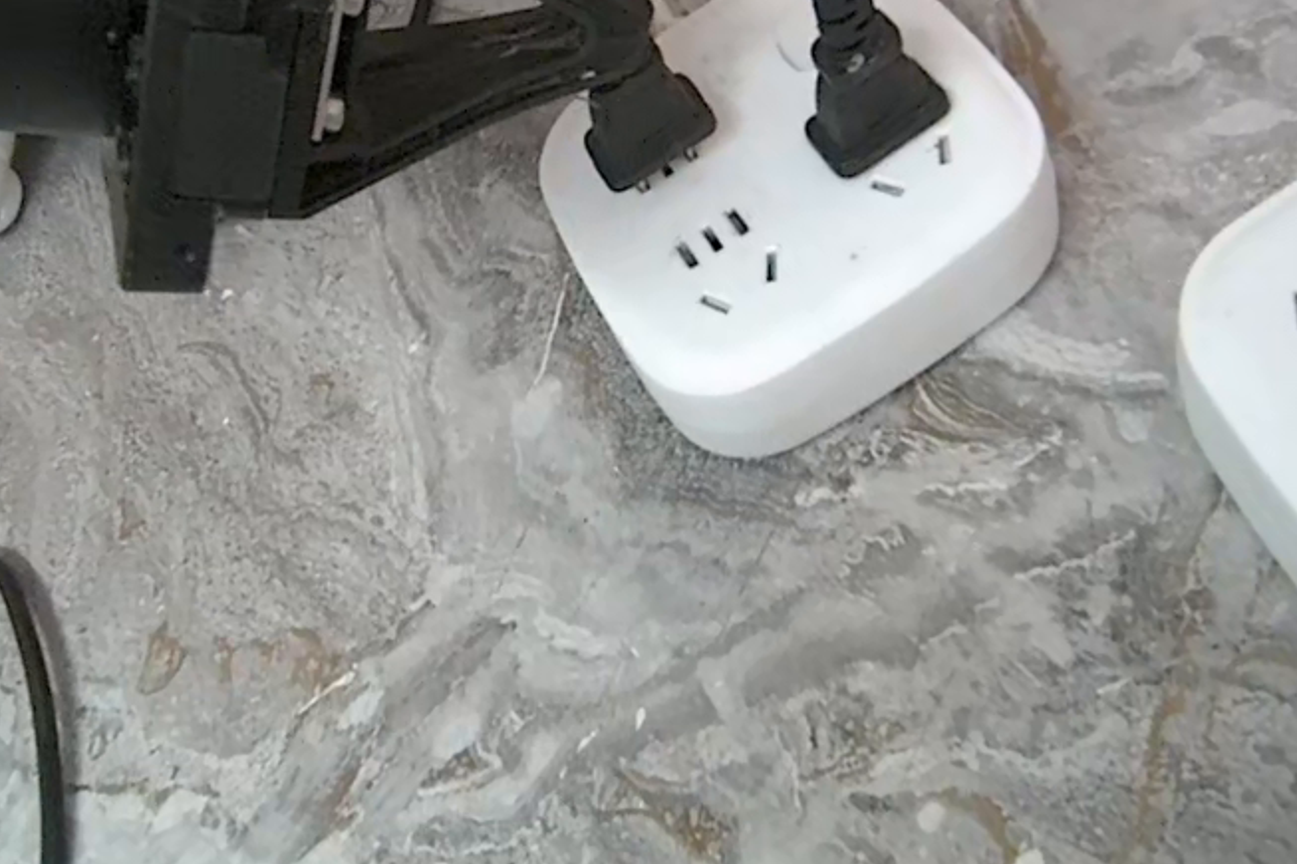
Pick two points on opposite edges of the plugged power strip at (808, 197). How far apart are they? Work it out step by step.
Physical size ≈ 10.0 cm
Opposite edges: (687, 15), (923, 369)
Size in pixels = √((923 − 687)² + (369 − 15)²) = 425 px
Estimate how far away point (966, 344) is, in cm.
28.3
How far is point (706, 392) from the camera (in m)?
0.27
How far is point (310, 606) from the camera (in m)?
0.32
